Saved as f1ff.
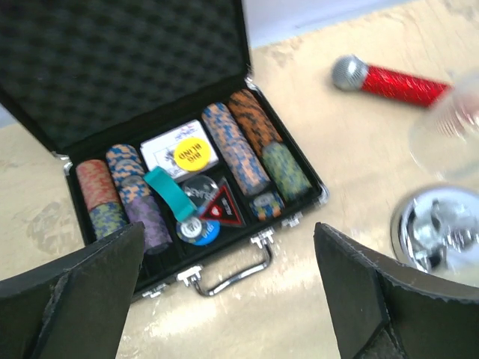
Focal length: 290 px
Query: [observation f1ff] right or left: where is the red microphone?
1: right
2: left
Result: 1: right
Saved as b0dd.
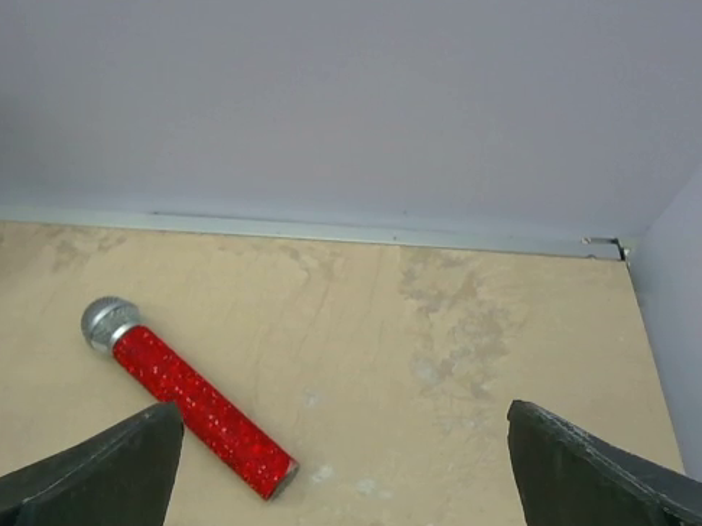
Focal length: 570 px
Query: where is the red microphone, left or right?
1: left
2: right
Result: 1: left
